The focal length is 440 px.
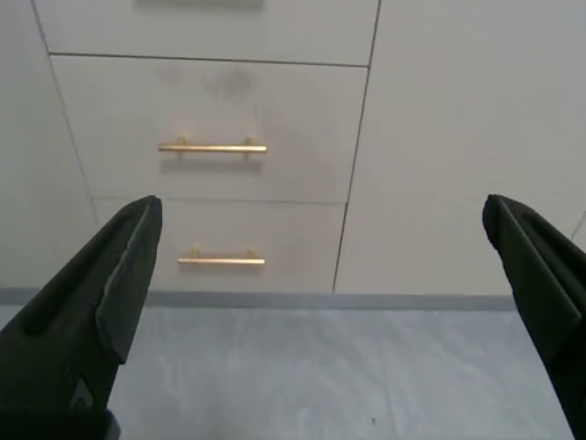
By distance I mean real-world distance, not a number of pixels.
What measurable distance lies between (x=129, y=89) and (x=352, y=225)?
1.439 ft

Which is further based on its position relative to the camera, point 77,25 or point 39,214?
point 39,214

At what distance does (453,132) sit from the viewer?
0.69 meters

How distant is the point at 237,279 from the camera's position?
0.90 m

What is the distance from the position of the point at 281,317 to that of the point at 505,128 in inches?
21.53

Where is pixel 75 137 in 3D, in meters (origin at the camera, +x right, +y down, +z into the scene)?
(-0.325, -0.123, 0.645)

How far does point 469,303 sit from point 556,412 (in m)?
0.25

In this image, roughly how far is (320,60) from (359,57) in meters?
0.05

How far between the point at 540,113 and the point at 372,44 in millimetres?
304

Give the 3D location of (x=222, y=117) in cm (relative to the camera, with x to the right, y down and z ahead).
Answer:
(-10.4, -15.1, 64.0)

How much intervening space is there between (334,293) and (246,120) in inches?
17.77

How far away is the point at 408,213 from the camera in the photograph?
793 millimetres

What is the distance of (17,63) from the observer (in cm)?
56.6

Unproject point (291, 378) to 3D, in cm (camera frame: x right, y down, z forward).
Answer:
(-0.3, 29.6, 81.7)

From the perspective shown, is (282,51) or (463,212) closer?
(282,51)

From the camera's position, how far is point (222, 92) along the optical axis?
61.5 centimetres

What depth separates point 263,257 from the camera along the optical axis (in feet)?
2.78

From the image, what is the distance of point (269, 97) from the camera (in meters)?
0.62

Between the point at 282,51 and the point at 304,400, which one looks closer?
the point at 282,51

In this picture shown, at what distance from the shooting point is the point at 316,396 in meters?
0.80

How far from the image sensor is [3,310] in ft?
2.95
